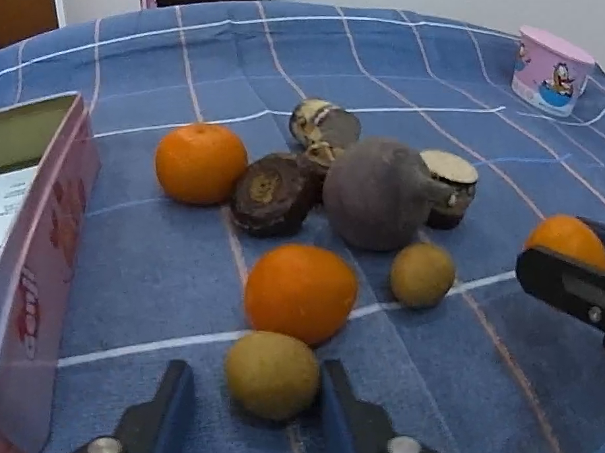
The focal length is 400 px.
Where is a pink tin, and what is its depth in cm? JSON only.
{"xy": [553, 70], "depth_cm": 30.8}
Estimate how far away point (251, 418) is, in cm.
11.7
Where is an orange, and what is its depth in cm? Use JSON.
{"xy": [299, 293], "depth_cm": 11.9}
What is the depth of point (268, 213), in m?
0.168
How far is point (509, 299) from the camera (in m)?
0.149
